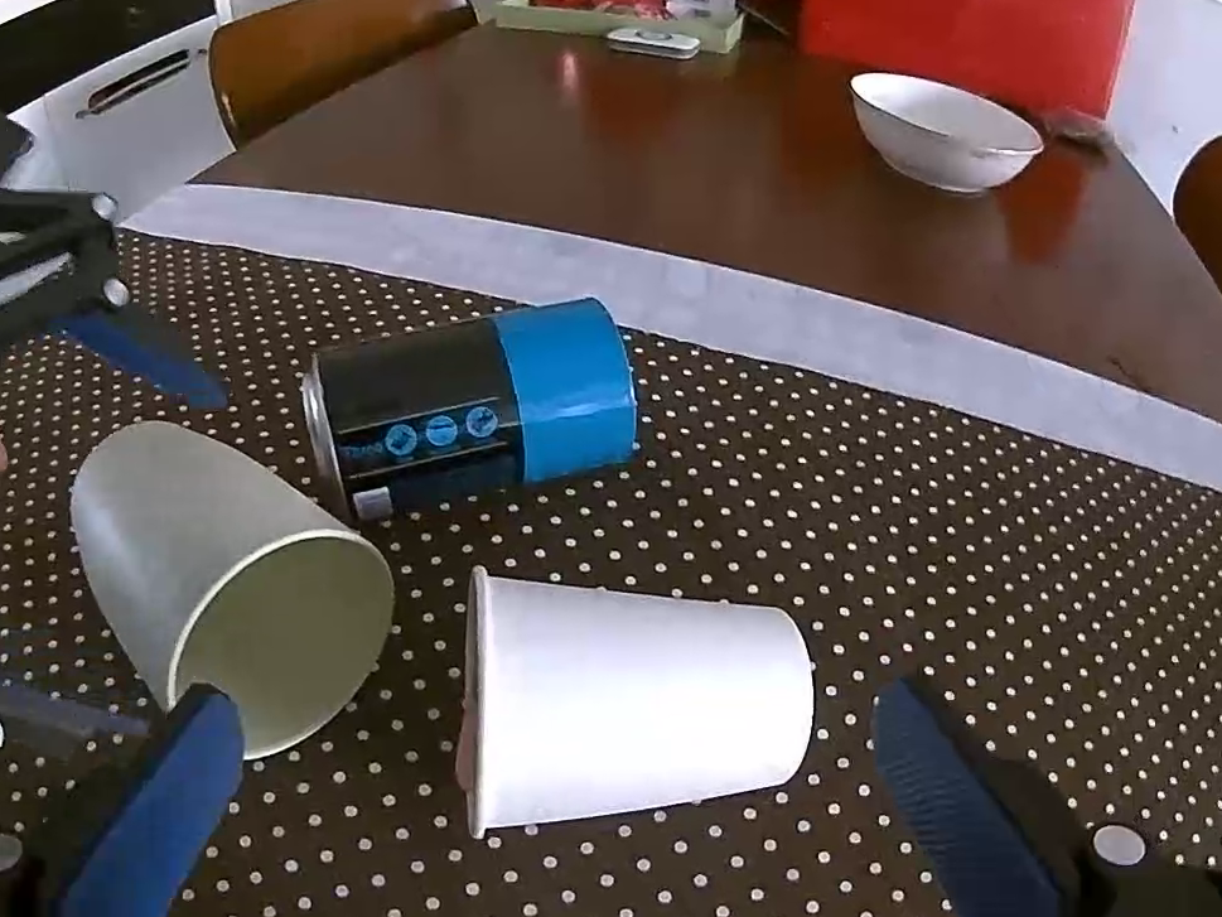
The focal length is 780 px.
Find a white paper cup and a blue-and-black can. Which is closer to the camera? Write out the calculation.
White paper cup: pixel (220, 578), depth ≈ 17.8 cm
Blue-and-black can: pixel (527, 395), depth ≈ 26.8 cm
Comparison: 17.8 < 26.8
Closer: white paper cup
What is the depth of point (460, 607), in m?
0.269
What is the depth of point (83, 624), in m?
0.256
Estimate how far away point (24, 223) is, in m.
0.183
